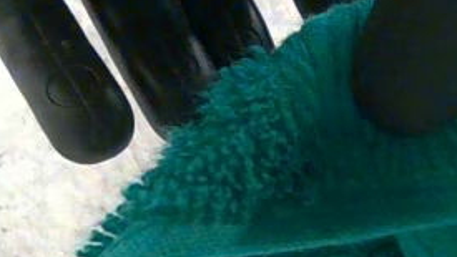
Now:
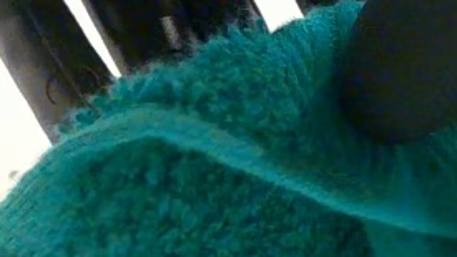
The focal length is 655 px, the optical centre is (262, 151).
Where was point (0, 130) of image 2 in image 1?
out of view
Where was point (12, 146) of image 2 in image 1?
out of view
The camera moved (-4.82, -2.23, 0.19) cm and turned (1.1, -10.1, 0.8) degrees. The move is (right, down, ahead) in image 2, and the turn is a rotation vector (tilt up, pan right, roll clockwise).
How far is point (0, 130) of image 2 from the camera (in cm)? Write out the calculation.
Match in image 1: out of view, so can't triangulate
Estimated depth: about 71.5 cm
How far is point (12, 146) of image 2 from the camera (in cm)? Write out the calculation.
Match in image 1: out of view, so can't triangulate
Estimated depth: about 70.8 cm
